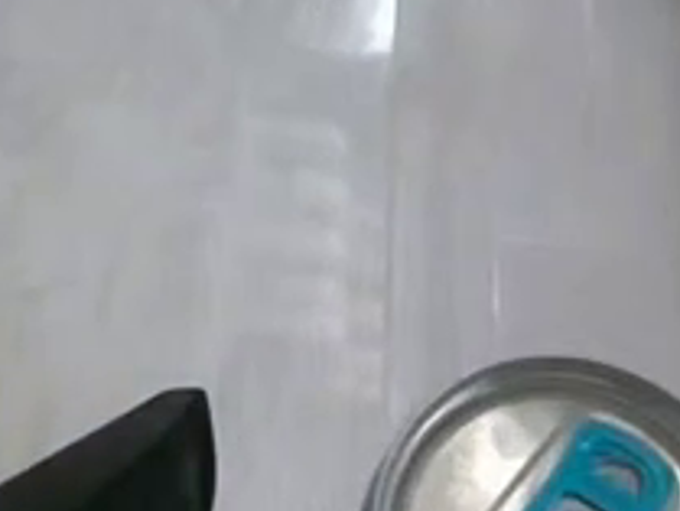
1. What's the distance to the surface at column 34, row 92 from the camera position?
13.1 inches.
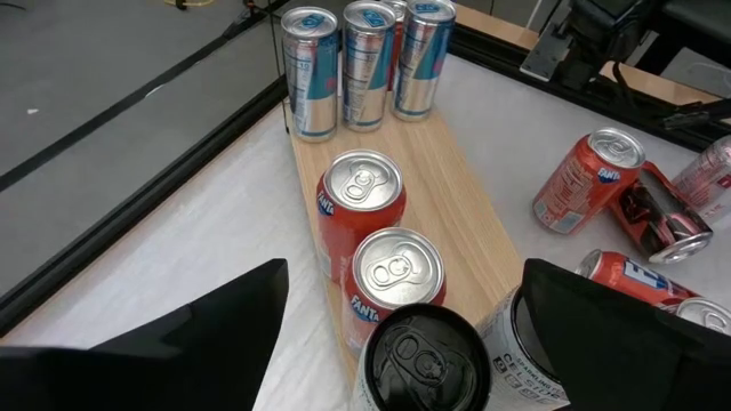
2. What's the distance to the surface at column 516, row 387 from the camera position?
6.7 inches.
